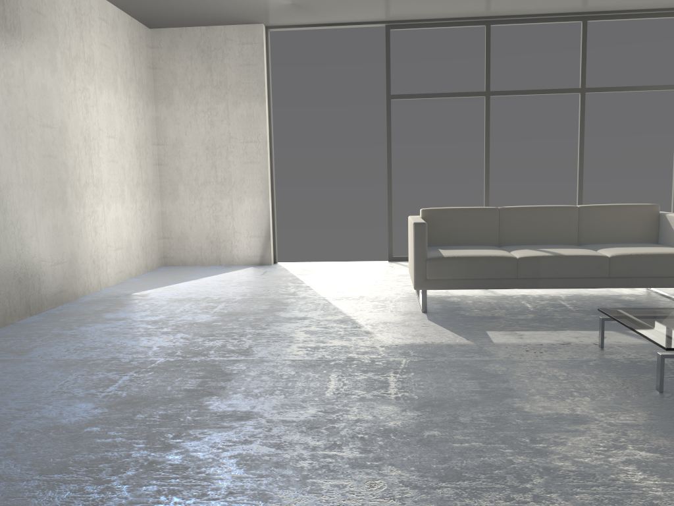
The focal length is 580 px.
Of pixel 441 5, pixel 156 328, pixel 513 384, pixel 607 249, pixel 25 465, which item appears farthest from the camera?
pixel 441 5

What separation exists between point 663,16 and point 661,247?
323cm

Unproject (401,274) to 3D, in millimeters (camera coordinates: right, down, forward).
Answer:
(604, 199, 5440)

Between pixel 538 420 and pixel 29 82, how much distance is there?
12.6ft

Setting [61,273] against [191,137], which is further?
[191,137]

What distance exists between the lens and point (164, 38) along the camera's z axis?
609cm

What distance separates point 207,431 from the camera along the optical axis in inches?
80.4

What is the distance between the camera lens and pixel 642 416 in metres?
2.09

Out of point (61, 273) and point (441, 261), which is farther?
point (61, 273)

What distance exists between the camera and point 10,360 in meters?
2.96

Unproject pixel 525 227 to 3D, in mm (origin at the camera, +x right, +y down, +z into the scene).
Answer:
(1381, -186, 4275)

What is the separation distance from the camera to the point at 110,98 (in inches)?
205

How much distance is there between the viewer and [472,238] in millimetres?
4318

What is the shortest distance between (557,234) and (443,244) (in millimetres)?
820

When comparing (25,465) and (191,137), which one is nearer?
(25,465)

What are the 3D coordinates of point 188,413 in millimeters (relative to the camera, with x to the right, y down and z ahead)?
(-563, 608, 2213)

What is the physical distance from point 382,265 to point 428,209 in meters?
1.77

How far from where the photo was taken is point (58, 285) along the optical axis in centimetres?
433

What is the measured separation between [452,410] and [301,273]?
140 inches

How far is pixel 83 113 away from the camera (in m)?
4.71

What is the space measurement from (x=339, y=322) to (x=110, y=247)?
2.58m

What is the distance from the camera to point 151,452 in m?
1.89

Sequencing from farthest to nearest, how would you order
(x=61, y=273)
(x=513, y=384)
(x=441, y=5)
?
(x=441, y=5) > (x=61, y=273) > (x=513, y=384)
